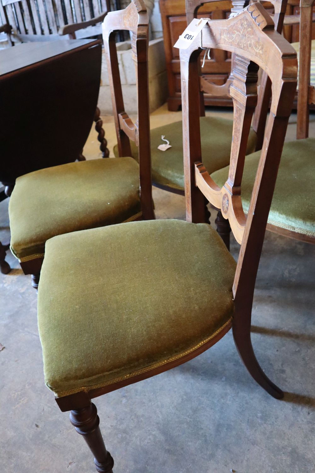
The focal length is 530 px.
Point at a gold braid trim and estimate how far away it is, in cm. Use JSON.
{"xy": [143, 369], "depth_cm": 97.8}
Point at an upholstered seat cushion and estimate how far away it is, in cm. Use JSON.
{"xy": [130, 299], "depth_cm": 102.2}
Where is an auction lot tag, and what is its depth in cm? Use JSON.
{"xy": [191, 33], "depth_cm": 106.1}
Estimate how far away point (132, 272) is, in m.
1.083
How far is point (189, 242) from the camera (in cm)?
116.0
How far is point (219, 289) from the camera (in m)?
1.049
